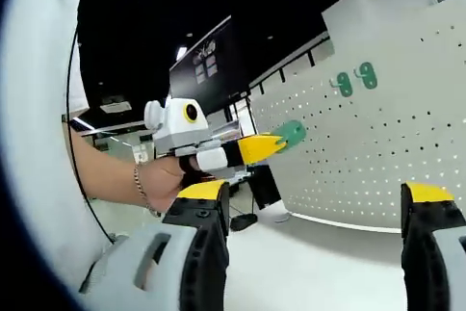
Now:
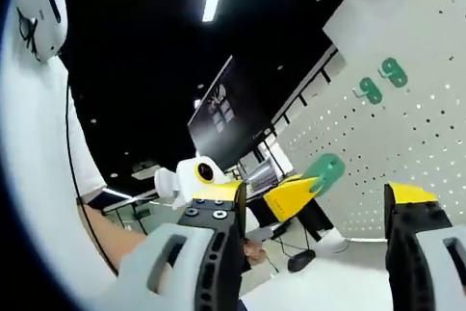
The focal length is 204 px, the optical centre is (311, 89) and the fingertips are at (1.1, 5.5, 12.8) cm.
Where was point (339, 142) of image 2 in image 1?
[305, 121]
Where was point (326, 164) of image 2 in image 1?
[292, 128]
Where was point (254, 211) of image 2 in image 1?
[226, 151]
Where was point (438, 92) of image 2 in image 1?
[403, 103]
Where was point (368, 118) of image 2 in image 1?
[335, 107]
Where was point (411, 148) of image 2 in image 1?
[369, 143]
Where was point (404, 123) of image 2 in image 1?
[366, 120]
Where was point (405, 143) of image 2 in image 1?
[364, 138]
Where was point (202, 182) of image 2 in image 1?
[187, 121]
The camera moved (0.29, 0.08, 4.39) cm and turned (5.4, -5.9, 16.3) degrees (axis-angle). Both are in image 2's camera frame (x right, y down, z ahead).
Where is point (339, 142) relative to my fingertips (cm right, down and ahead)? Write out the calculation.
In image 1: (305, 121)
Lens distortion: small
With the camera's turn undone = (305, 121) rotated by (-5.4, 5.9, -16.3) degrees = (338, 138)
Parallax in y = 138 - 142 = -4 px, too small to triangulate
Estimated depth ≈ 38.7 cm
Right of the camera ≈ 5.3 cm
Down from the camera ≈ 10.4 cm
Offset = (right, down, depth) - fingertips = (5.3, 10.4, 38.7) - (1.1, 5.5, 12.8) = (4.2, 4.9, 25.9) cm
Between the fingers? no
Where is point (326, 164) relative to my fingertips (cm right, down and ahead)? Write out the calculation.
In image 1: (292, 128)
Lens distortion: too large to triangulate
Estimated depth ≈ 14.7 cm
Right of the camera ≈ 1.1 cm
Down from the camera ≈ 5.7 cm
Offset = (right, down, depth) - fingertips = (1.1, 5.7, 14.7) - (1.1, 5.5, 12.8) = (0.0, 0.2, 1.9) cm
Between the fingers? no
